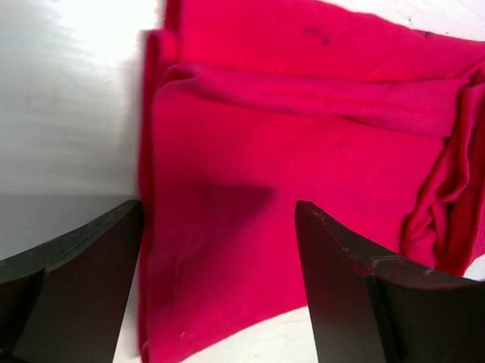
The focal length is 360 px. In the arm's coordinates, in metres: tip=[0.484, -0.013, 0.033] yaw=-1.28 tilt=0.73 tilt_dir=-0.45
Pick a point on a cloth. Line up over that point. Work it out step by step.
Cloth: pixel (285, 97)
Where the gripper would land: (207, 201)
Error right in the image ≈ 0.030 m
Error up in the image ≈ 0.044 m
Image right, in the arm's axes = (cos(yaw), sin(yaw)) = (cos(-1.28), sin(-1.28)) = (0.287, -0.958)
Image up, in the arm's axes = (-sin(yaw), cos(yaw)) = (0.958, 0.287)
Move = error right × image right + error up × image up = 0.030 × (0.287, -0.958) + 0.044 × (0.958, 0.287) = (0.051, -0.016) m
New position = tip + move = (0.484, -0.013) + (0.051, -0.016) = (0.535, -0.029) m
Length of the move = √(0.051² + (-0.016)²) = 0.053 m
Lined up already (within 0.02 m)? 0.053 ≥ 0.02, so no
